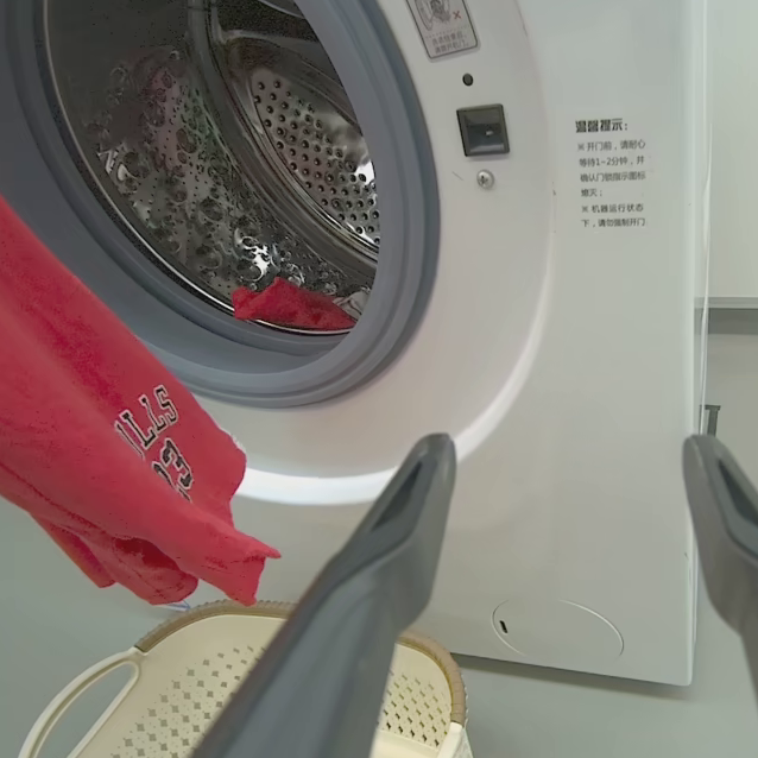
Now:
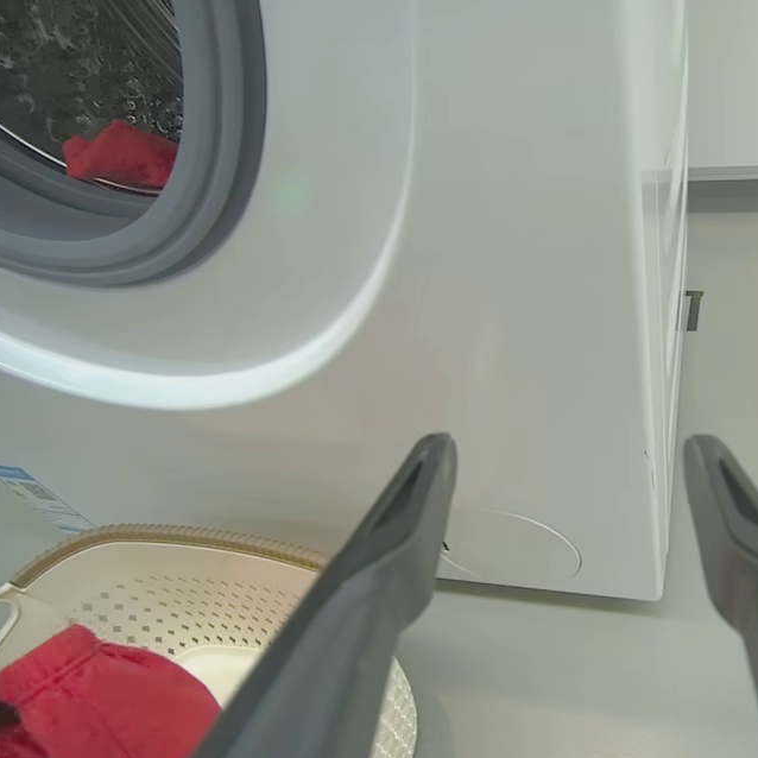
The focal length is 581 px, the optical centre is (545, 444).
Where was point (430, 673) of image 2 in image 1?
[491, 749]
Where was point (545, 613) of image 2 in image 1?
[588, 695]
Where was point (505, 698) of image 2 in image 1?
out of view
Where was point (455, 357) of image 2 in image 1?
[543, 478]
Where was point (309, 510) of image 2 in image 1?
hidden
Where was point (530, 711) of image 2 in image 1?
out of view
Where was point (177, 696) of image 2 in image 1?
hidden
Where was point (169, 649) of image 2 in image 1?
hidden
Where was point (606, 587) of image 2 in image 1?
[645, 672]
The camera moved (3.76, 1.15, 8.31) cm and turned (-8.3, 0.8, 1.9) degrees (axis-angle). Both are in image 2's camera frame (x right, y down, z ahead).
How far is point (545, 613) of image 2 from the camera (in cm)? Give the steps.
Match in image 1: (588, 695)
Lens distortion: small
Corrected for the turn = (588, 695) rotated by (8.3, -0.8, -1.9) degrees = (584, 599)
Parallax in x = 584 - 545 = 39 px
Pixels from centre = 584 - 545 = 39 px
Depth = (focal length * move right - pixels from centre * move ahead) / parallax = (581 * 3.76 - 39 * 8.31) / 39 = (2184.56 - 324.09) / 39 = 1860.47 / 39 = 47.7 cm
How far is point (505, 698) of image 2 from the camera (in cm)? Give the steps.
Match in image 1: out of view, so can't triangulate
Estimated depth ~ 42.5 cm
